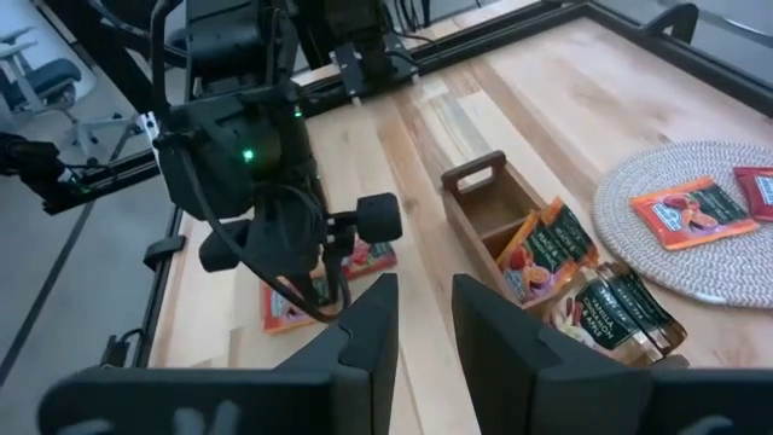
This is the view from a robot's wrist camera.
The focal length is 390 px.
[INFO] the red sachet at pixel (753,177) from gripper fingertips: 0.41 meters
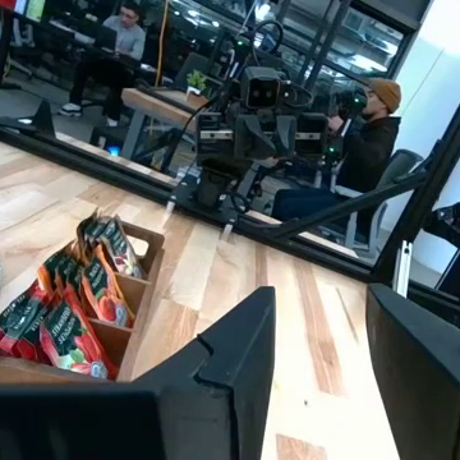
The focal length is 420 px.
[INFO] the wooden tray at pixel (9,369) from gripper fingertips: 0.20 meters
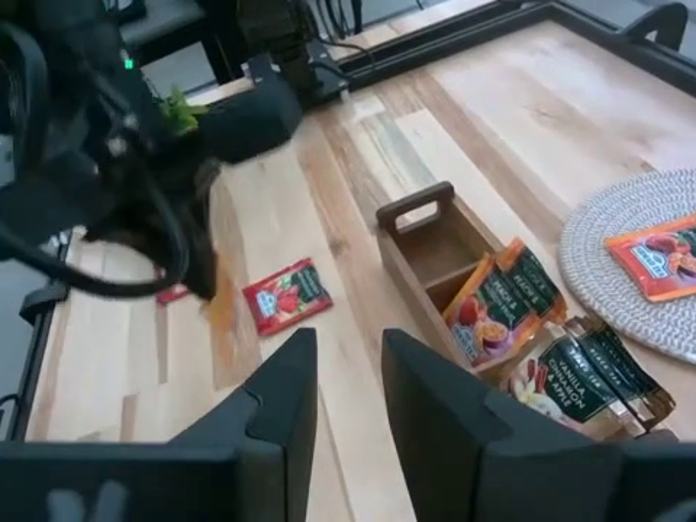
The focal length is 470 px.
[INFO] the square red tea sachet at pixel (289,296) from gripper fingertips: 0.34 meters
